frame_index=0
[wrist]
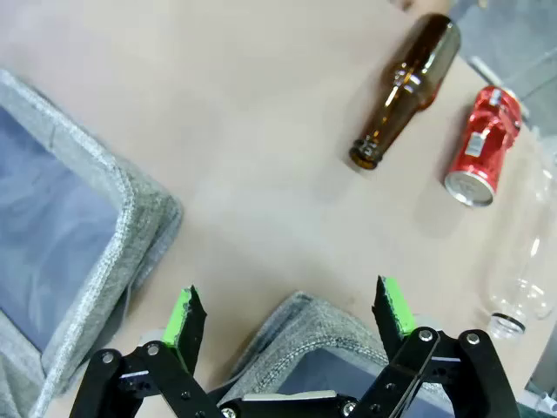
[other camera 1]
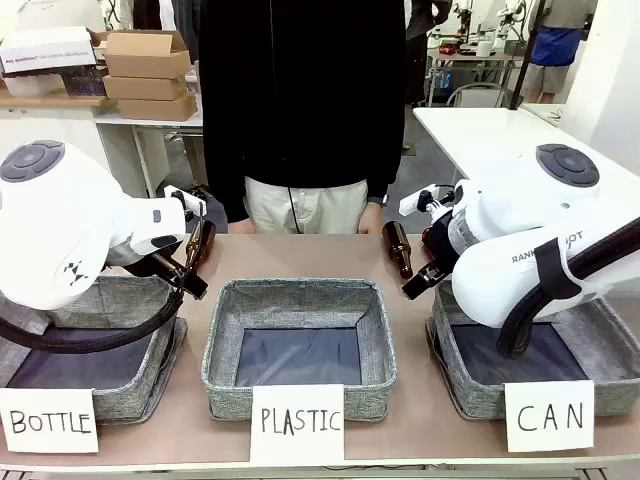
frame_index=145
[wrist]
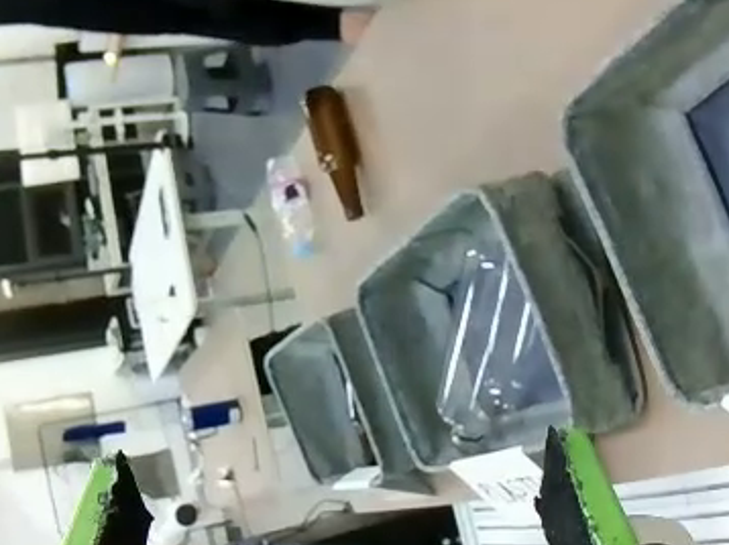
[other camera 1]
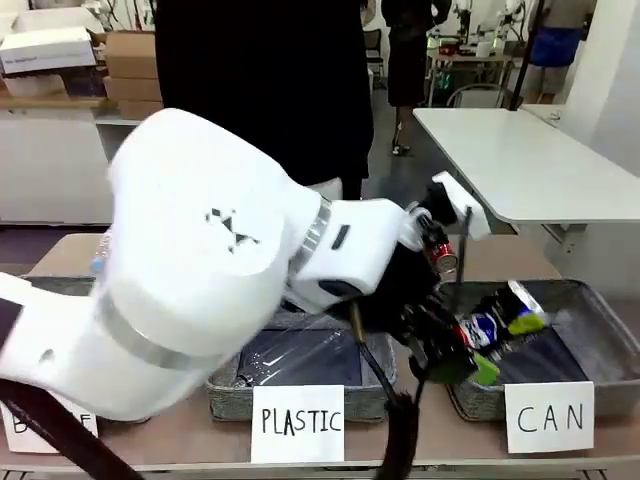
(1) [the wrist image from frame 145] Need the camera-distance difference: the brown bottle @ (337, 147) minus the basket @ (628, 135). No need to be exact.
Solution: 48 centimetres
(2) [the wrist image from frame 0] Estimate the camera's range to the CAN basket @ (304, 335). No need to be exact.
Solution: 16 centimetres
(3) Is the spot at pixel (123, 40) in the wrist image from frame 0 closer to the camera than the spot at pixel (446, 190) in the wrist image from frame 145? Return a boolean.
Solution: true
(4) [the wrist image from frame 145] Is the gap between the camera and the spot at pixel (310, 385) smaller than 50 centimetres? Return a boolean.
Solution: false
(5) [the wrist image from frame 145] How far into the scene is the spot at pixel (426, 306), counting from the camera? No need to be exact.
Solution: 83 centimetres
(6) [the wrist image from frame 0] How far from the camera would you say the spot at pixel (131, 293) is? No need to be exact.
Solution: 23 centimetres
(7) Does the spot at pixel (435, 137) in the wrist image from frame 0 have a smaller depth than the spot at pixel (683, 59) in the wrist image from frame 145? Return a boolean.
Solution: true
